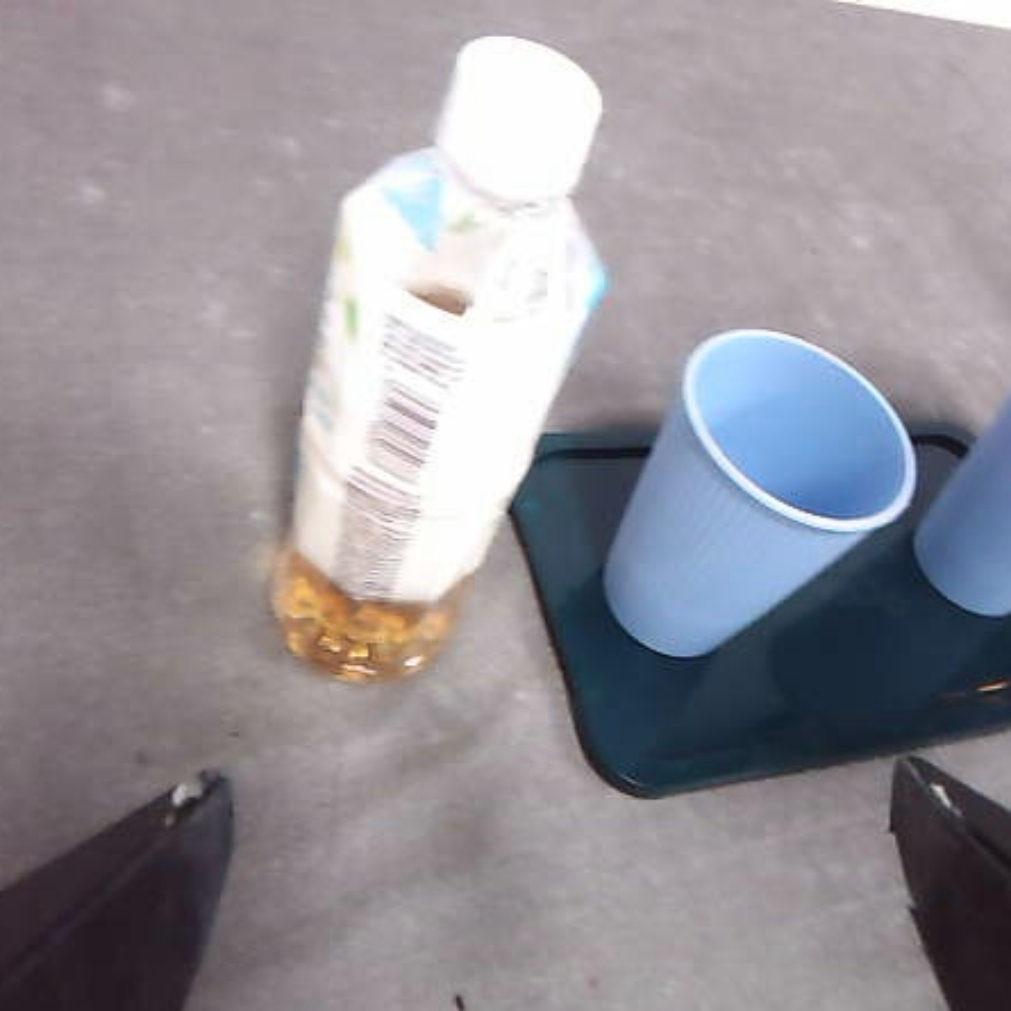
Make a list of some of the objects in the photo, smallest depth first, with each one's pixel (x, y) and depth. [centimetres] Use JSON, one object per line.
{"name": "plastic tea bottle", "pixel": [464, 282], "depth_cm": 23.2}
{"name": "blue cup", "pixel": [773, 457], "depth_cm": 37.9}

